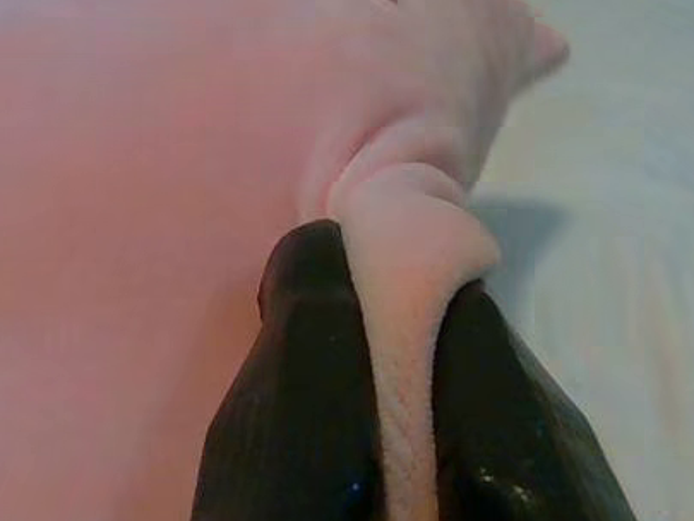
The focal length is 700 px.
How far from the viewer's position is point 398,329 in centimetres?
6.7

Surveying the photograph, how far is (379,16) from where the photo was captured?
0.546ft

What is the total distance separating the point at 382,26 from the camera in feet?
0.53

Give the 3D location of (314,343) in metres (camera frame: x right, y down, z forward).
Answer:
(-0.003, 0.008, 0.065)

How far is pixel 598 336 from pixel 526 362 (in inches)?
11.07

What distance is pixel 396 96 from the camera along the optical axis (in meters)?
0.14

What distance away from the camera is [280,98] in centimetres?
13.5

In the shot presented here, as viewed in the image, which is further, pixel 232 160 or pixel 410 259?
pixel 232 160

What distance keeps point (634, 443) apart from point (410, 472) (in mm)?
257

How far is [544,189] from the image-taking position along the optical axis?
420 millimetres

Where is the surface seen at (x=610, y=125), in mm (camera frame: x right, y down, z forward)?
(178, -91, 474)

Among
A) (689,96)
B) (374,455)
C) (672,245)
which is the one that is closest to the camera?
(374,455)

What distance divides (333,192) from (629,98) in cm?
46.1

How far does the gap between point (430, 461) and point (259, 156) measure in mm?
78

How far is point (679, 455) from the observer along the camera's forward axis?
28.3 cm

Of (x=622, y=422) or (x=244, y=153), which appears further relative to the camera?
(x=622, y=422)

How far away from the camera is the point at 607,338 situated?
329 millimetres

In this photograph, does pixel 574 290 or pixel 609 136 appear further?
pixel 609 136

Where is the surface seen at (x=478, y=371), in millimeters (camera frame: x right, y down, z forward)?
(12, 10, 64)

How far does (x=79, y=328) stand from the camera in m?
0.11

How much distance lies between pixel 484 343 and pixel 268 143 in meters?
0.07

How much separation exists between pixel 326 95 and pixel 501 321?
77mm

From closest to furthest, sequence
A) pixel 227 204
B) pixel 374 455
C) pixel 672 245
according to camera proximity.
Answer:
pixel 374 455, pixel 227 204, pixel 672 245
